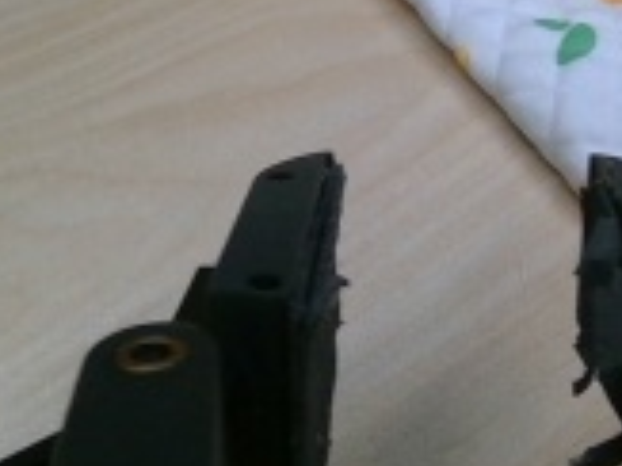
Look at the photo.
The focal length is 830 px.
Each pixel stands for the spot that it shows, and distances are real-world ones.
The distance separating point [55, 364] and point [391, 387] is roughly 0.054 m.
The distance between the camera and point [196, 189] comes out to 0.156 m.
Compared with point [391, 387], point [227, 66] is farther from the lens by 0.037 m.
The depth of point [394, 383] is 0.136 m.
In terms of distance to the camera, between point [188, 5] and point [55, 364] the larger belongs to point [188, 5].
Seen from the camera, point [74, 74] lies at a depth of 0.171 m.
